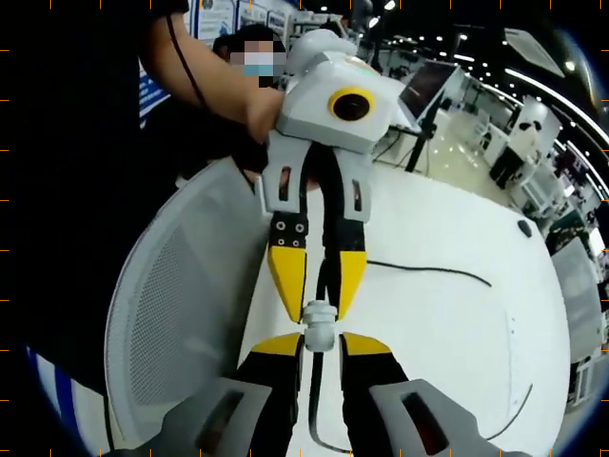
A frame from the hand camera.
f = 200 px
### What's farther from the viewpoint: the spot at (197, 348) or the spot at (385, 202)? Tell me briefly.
The spot at (385, 202).

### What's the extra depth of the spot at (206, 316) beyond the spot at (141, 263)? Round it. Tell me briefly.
Something like 0.09 m.

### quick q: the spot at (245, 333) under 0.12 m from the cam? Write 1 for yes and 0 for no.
0

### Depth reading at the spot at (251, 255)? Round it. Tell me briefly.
0.36 m or so.

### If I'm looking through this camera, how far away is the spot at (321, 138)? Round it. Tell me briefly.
About 0.13 m.

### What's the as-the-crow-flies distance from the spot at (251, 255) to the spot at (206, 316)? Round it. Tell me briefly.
~0.14 m

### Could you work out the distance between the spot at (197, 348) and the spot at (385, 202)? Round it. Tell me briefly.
Roughly 0.50 m in a straight line.

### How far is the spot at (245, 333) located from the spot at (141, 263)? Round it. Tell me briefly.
I get 0.18 m.

